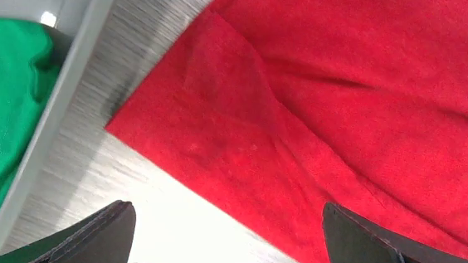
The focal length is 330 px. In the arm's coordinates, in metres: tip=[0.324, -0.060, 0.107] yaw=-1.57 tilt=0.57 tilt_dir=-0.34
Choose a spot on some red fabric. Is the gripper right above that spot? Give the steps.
Red fabric: at (344, 86)
Spot straight below the gripper: (201, 152)
Error right in the image: about 0.105 m
Error up in the image: about 0.046 m
Image right, in the arm's axes = (cos(yaw), sin(yaw)) = (cos(-1.57), sin(-1.57)) = (0.001, -1.000)
Image up, in the arm's axes = (-sin(yaw), cos(yaw)) = (1.000, 0.001)
Move = error right * image right + error up * image up = 0.105 * (0.001, -1.000) + 0.046 * (1.000, 0.001) = (0.046, -0.105) m
Target = tip + move = (0.324, -0.060) + (0.046, -0.105) = (0.370, -0.165) m
Distance to move = sqrt(0.046^2 + (-0.105)^2) = 0.115 m
Lined up (within 0.02 m)? 0.115 >= 0.02, so no
